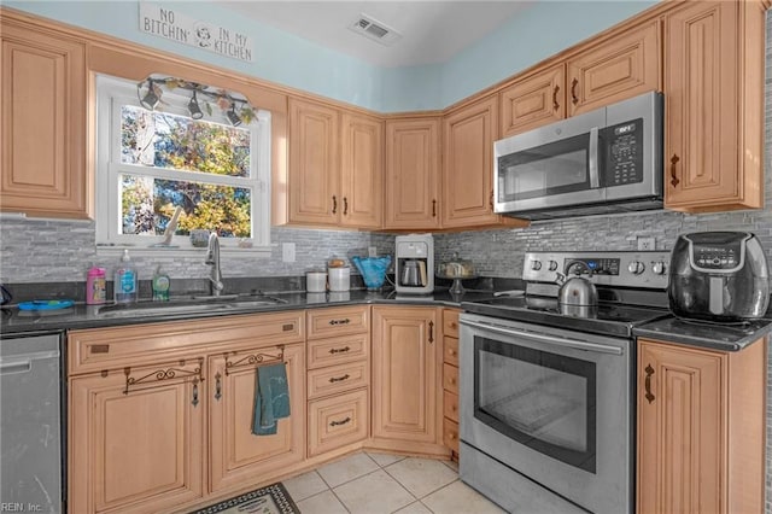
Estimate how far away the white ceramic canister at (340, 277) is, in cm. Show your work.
Edges: (338, 267), (338, 291)
Actual size ≈ 17.8 cm
Size in the image = 291 - 267 = 24 px
Focal length ≈ 370 px
Depth = focal length · actual size / size in the image = 370 · 17.8 / 24 = 274.4 cm
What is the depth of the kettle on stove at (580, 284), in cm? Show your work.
Edges: (578, 261), (578, 306)
Actual size ≈ 21.1 cm
Size in the image = 306 - 261 = 45 px
Depth = focal length · actual size / size in the image = 370 · 21.1 / 45 = 173.5 cm
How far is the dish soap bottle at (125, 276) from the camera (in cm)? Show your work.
Edges: (126, 249), (124, 303)
Actual size ≈ 29.8 cm
Size in the image = √((126 - 124)² + (303 - 249)²) = 54 px
Depth = focal length · actual size / size in the image = 370 · 29.8 / 54 = 204.2 cm
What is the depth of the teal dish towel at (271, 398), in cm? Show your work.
Edges: (271, 362), (271, 434)
Actual size ≈ 36.7 cm
Size in the image = 434 - 362 = 72 px
Depth = focal length · actual size / size in the image = 370 · 36.7 / 72 = 188.6 cm
